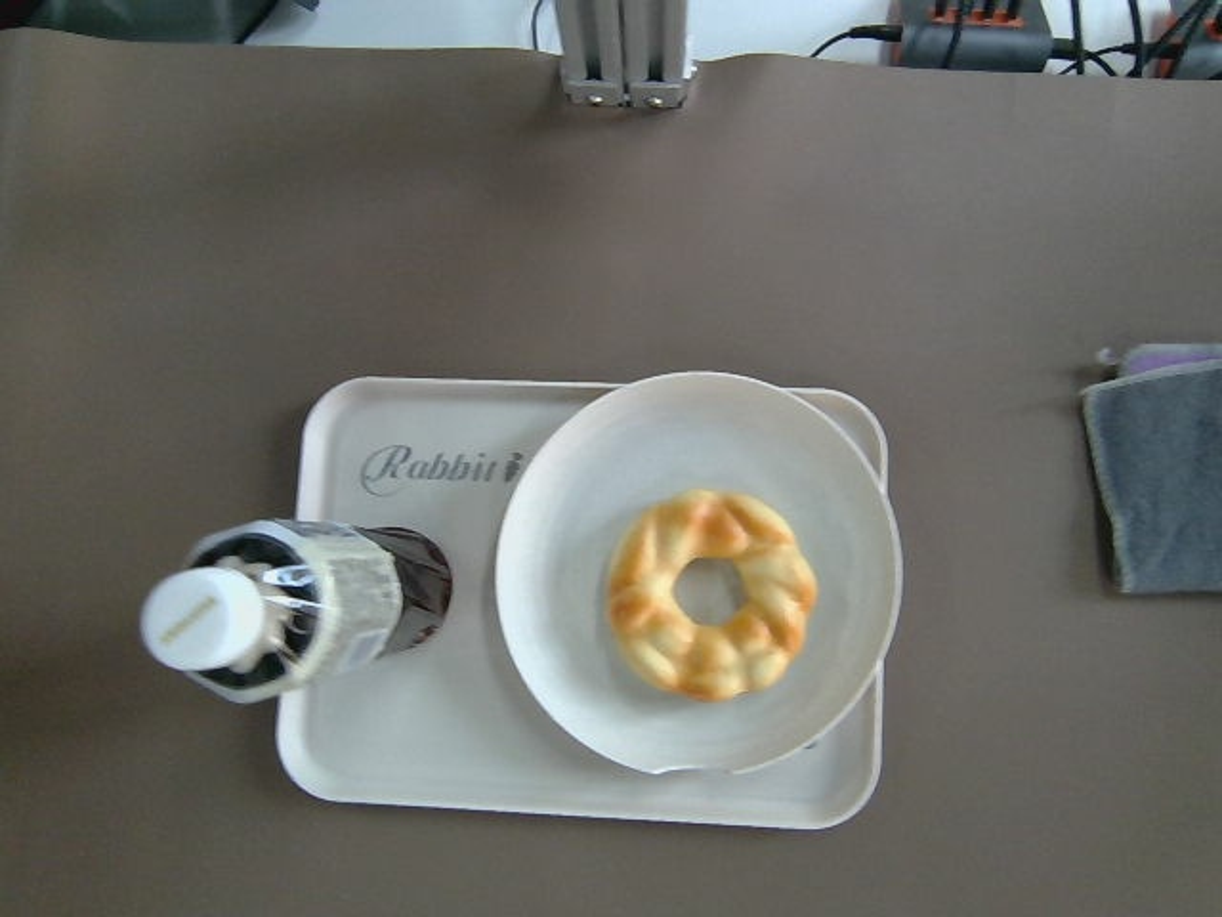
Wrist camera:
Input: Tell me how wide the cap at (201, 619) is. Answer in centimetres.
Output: 4.0 cm
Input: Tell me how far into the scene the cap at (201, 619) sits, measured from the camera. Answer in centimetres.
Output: 28.7 cm
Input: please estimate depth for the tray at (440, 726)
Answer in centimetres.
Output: 46.3 cm
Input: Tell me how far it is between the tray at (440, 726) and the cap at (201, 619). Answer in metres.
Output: 0.202 m
